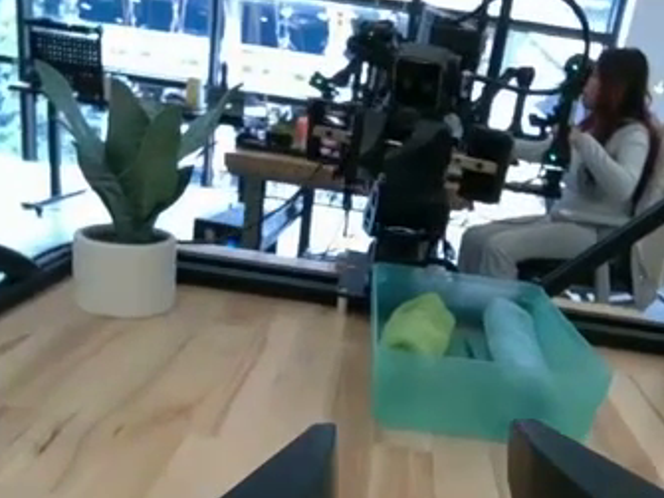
**Question:** In this wrist-cam shot, is the teal basket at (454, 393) on the left or the right side of the fingers?
**Answer:** right

**Question:** How far must the end effector move forward until its tips are level with the teal basket?
**Answer:** Something like 0.344 m.

